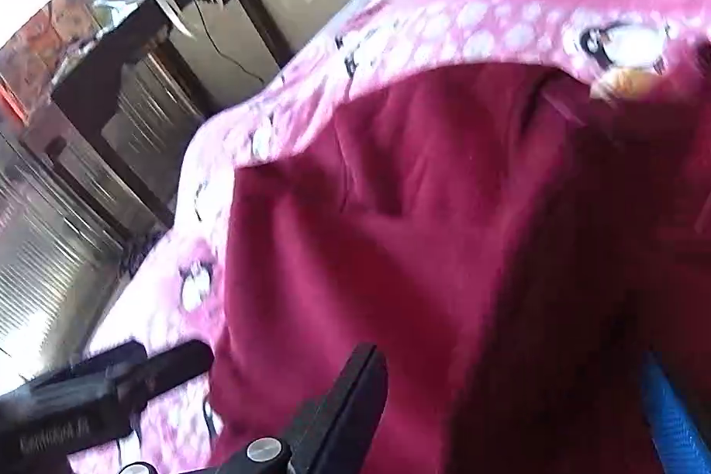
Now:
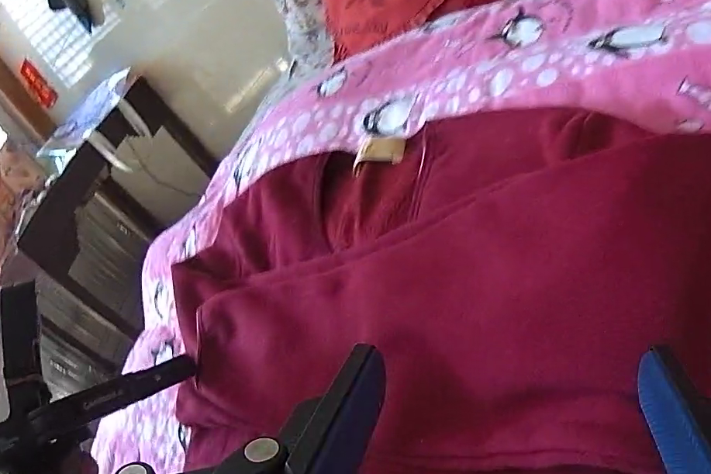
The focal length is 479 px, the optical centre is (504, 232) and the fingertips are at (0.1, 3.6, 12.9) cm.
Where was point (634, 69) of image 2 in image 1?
out of view
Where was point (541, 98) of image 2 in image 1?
out of view
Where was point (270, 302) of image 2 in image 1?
[382, 256]
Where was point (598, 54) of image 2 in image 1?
out of view
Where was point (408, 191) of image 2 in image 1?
out of view
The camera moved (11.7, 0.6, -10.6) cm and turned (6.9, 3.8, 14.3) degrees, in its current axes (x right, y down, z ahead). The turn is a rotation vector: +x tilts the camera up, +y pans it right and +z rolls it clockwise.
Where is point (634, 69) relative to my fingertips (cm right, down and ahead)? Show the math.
Match in image 1: out of view, so can't triangulate
Depth by eye ≈ 24.7 cm
Right of the camera ≈ 7.2 cm
Down from the camera ≈ -9.0 cm
From the fingertips = (right, down, depth) − fingertips = (7.2, -9.0, 24.7) − (0.1, 3.6, 12.9) = (7.1, -12.6, 11.8) cm
Between the fingers? no
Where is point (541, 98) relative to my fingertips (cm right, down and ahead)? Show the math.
Match in image 1: out of view, so can't triangulate
Depth by eye ≈ 27.5 cm
Right of the camera ≈ 2.2 cm
Down from the camera ≈ -7.9 cm
From the fingertips = (right, down, depth) − fingertips = (2.2, -7.9, 27.5) − (0.1, 3.6, 12.9) = (2.1, -11.5, 14.6) cm
Between the fingers? no
